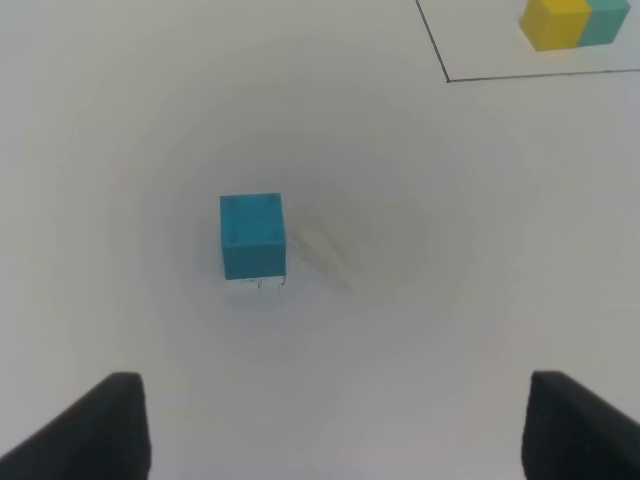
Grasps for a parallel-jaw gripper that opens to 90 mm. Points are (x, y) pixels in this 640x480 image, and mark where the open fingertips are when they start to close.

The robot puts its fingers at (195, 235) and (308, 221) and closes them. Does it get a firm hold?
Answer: Yes

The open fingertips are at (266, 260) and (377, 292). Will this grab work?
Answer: No

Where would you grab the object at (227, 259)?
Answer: [[206, 250], [300, 242]]

